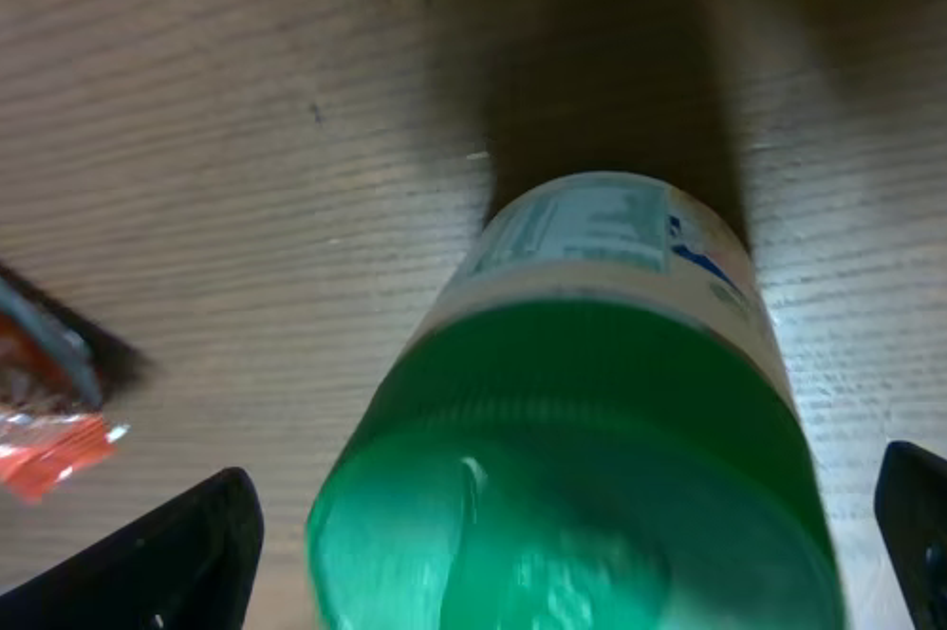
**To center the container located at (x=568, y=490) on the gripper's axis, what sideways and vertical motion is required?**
Right by 2 mm; up by 25 mm

